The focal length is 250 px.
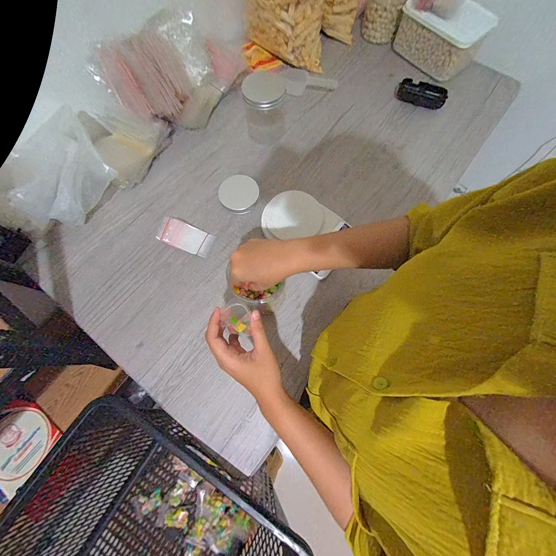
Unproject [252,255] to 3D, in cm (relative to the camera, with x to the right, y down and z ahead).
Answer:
(-3.3, -2.9, 33.3)

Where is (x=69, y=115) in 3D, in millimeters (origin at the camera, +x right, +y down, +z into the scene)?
(-386, -301, 471)

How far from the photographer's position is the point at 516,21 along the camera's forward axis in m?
0.538

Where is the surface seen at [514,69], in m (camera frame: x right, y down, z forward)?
(0.563, -0.497, 0.607)

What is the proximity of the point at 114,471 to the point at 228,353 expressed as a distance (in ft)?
2.158

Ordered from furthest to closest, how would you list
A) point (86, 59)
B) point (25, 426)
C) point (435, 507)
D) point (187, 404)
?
point (25, 426) > point (86, 59) > point (187, 404) > point (435, 507)

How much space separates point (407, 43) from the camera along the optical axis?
2.098ft

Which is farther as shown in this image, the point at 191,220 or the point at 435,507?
the point at 191,220

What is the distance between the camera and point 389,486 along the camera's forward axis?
0.179 metres

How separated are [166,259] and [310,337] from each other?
1.079ft

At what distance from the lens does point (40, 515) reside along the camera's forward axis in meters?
0.590

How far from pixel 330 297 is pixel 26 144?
0.607 metres

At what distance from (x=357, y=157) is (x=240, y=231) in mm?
319

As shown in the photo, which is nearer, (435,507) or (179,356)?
(435,507)

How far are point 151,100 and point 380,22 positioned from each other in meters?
0.610

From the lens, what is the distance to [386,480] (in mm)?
181

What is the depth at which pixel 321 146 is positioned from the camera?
1.928 feet

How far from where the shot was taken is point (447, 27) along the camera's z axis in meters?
0.595

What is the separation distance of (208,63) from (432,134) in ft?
1.813

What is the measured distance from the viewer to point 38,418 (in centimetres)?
69.4

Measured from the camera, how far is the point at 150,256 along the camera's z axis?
52.5 cm

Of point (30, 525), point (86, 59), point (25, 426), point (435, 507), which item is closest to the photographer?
point (435, 507)

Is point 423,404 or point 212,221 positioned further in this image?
point 212,221
